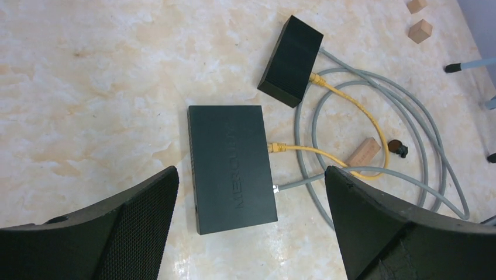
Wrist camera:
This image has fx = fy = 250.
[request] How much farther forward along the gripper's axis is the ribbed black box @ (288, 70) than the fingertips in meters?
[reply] 0.247 m
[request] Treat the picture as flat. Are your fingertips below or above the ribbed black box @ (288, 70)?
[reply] below
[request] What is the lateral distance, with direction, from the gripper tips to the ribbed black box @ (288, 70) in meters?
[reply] right 0.055 m
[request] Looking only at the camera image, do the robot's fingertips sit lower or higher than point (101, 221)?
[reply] higher
